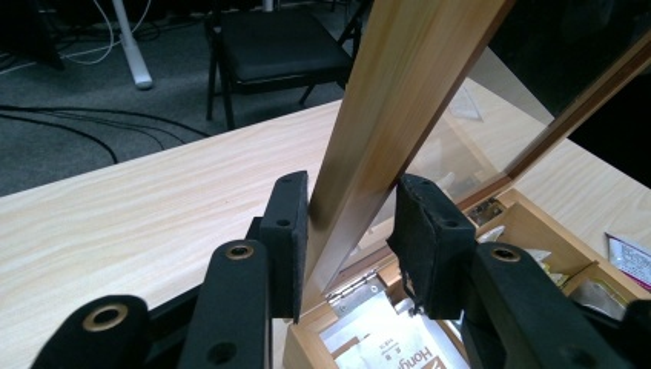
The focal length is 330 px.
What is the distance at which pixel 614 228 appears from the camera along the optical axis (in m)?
0.376

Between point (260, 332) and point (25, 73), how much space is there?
6.356 feet

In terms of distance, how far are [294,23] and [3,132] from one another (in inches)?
43.17

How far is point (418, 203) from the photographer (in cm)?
8.5

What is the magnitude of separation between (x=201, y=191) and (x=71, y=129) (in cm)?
123.3

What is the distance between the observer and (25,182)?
1054mm

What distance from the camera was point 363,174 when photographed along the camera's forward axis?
0.271ft

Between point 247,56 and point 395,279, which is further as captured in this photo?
point 247,56

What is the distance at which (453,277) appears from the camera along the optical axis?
76mm

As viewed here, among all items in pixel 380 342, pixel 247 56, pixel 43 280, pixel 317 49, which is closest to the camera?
pixel 380 342

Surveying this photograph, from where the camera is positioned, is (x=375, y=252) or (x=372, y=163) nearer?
(x=372, y=163)

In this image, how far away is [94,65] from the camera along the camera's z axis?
5.003 ft

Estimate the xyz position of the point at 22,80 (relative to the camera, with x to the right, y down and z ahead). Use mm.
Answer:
(-1264, -433, 1380)

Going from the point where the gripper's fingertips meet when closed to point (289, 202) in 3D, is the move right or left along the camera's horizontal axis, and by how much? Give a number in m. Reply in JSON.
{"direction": "left", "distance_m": 0.019}

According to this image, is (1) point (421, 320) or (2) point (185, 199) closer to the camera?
(1) point (421, 320)

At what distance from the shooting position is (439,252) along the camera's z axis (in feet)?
0.245

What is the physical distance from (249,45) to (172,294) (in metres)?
0.888

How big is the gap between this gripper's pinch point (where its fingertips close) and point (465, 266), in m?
0.046

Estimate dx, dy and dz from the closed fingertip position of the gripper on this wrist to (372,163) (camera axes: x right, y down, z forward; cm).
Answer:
(0.2, -1.3, -3.2)

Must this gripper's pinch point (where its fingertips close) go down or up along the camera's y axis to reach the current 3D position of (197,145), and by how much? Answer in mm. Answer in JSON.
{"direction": "up", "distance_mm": 52}

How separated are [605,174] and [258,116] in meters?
1.216

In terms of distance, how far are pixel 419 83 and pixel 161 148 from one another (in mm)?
1335

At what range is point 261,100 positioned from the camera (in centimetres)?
149.5

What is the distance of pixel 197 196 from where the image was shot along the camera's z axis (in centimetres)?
33.2

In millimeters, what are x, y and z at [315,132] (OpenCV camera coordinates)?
(-13, -66, 426)

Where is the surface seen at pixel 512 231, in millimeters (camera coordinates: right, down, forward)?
(163, 41, 290)

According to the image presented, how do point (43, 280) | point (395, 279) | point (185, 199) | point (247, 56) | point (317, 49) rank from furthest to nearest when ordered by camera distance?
point (317, 49) > point (247, 56) > point (185, 199) > point (43, 280) > point (395, 279)
